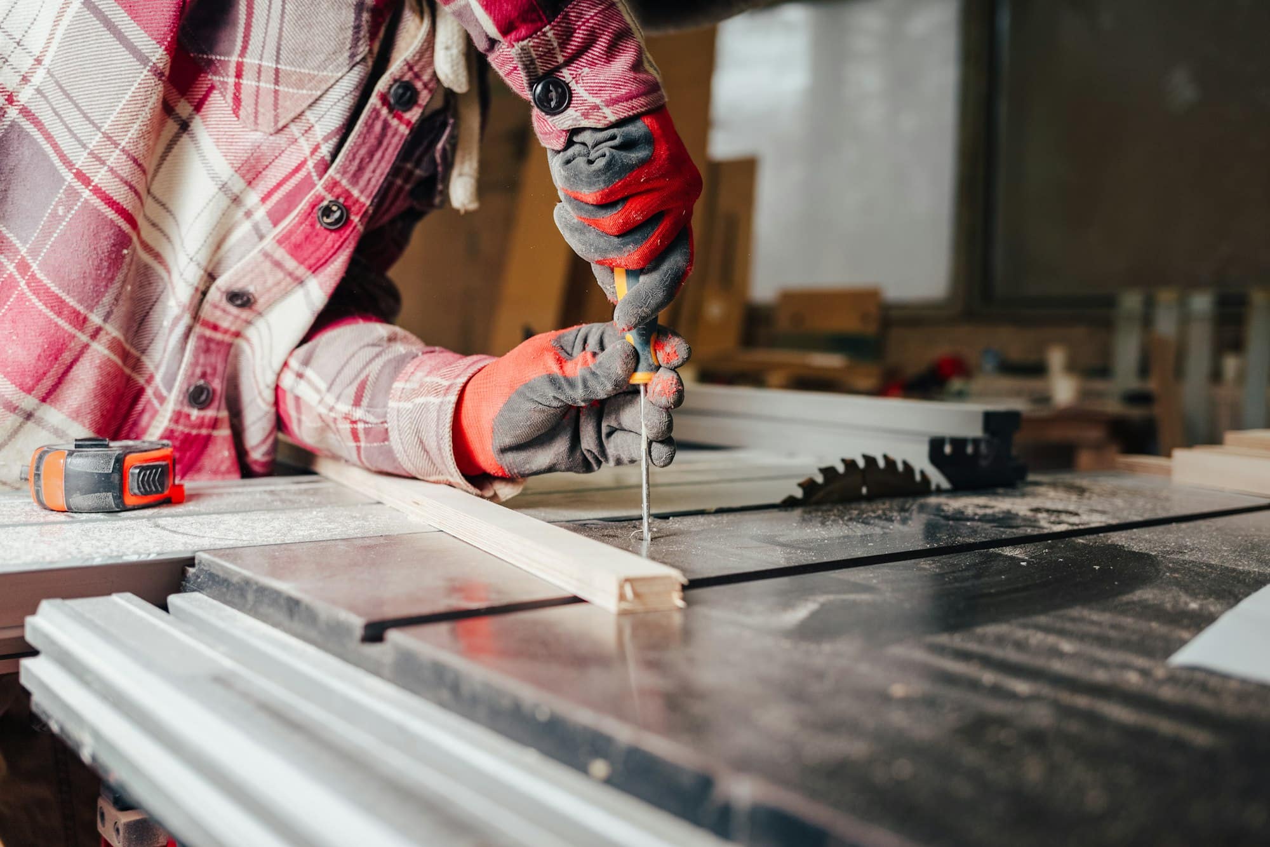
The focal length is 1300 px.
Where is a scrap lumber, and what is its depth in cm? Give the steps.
Location: (523, 541)
Edge pixels: (312, 459), (681, 602)
Apparent size = sqrt((681 - 312)**2 + (602 - 459)**2) = 396 px
True size ~ 22.6 cm
Depth = focal length * true size / apparent size = 1300 * 22.6 / 396 = 74.2 cm
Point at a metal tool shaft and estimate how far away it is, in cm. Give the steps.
Location: (644, 462)
Edge pixels: (641, 383), (646, 543)
Apparent size = sqrt((646 - 641)**2 + (543 - 383)**2) = 160 px
True size ~ 10.4 cm
Depth = focal length * true size / apparent size = 1300 * 10.4 / 160 = 84.5 cm
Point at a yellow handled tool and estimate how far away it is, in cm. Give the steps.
Location: (639, 379)
Edge pixels: (628, 270), (646, 549)
Apparent size = sqrt((646 - 628)**2 + (549 - 270)**2) = 280 px
True size ~ 17.9 cm
Depth = focal length * true size / apparent size = 1300 * 17.9 / 280 = 83.1 cm
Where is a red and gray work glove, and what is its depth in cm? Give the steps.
Location: (565, 405)
Edge pixels: (453, 433), (677, 379)
Apparent size = sqrt((677 - 453)**2 + (433 - 379)**2) = 230 px
True size ~ 15.6 cm
Depth = focal length * true size / apparent size = 1300 * 15.6 / 230 = 88.2 cm
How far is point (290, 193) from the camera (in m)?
1.016
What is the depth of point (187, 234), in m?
1.014
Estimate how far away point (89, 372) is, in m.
0.989
